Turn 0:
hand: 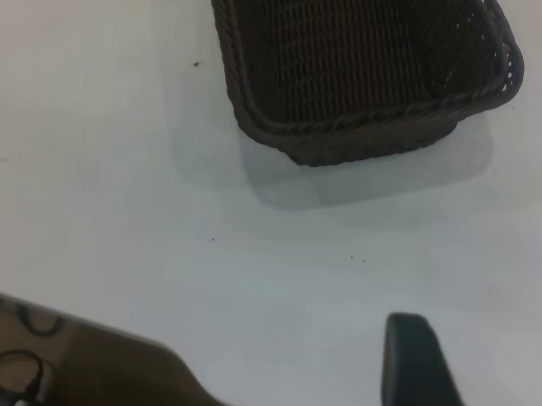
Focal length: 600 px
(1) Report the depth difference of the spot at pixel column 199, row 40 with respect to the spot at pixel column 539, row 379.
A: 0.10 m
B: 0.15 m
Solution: B
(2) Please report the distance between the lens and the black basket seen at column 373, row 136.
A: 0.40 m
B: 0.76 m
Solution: A
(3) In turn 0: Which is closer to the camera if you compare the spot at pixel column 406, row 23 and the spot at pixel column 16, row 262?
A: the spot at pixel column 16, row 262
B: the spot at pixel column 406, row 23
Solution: A
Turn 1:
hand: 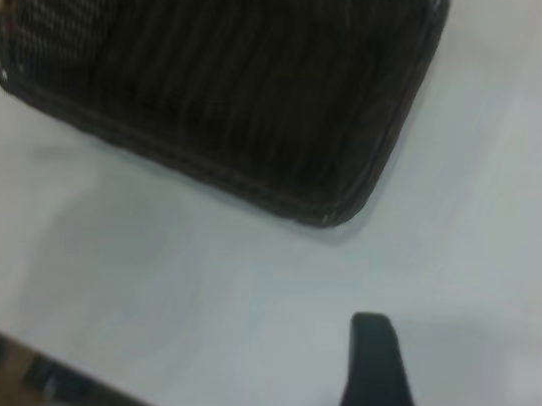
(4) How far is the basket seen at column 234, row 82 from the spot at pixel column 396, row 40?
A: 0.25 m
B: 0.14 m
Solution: B
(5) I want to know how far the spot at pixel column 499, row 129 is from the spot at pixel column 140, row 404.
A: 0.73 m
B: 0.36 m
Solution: B
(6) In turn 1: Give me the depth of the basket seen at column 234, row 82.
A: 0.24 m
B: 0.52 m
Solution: B
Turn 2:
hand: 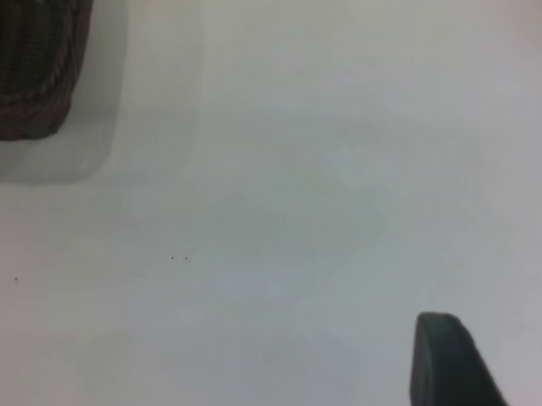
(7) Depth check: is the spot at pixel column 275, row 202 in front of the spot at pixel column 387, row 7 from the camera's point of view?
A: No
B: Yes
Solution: B
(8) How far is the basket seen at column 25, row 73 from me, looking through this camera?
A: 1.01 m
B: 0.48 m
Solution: B
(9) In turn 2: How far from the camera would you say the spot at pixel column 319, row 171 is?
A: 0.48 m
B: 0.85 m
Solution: A
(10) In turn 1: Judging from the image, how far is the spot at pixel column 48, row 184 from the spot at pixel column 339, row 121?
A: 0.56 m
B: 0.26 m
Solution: B
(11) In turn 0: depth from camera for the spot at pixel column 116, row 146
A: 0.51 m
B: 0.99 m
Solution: A
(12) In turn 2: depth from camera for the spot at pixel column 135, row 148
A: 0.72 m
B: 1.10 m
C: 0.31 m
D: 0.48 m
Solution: D
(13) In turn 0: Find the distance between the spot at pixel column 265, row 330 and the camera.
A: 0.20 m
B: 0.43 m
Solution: B
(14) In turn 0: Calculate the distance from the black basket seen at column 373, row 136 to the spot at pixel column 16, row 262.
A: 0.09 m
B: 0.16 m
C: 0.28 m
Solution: C
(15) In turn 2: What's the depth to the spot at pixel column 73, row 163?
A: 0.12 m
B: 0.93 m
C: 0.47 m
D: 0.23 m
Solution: C
